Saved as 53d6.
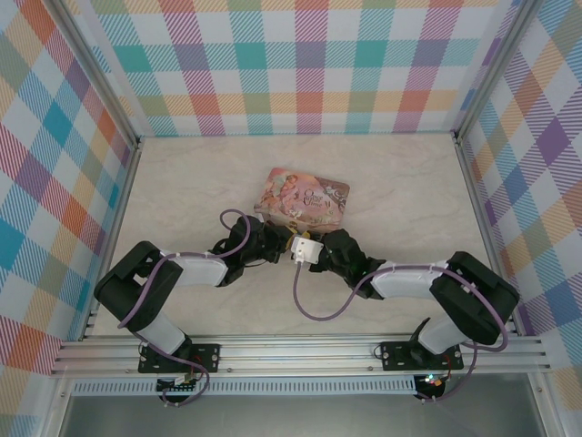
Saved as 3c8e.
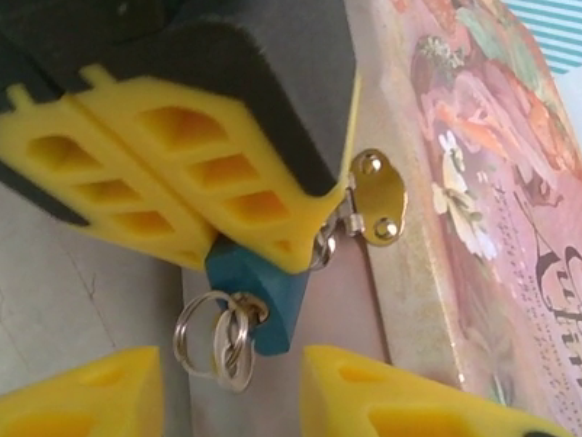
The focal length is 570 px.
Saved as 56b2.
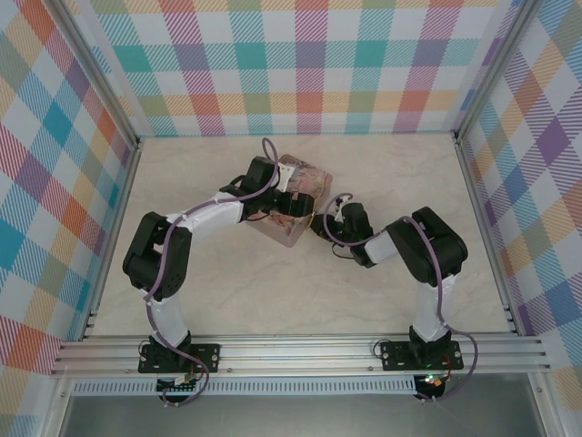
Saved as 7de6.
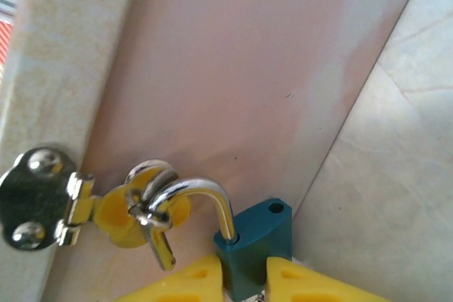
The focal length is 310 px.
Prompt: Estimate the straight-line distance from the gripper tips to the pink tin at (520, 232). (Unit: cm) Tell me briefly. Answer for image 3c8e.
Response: 11.3cm from the fingertips.

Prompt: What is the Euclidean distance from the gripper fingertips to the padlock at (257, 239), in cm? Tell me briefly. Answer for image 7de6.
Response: Distance is 1.5cm.

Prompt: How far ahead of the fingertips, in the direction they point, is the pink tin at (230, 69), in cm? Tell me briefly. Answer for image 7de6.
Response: Something like 0.8cm.

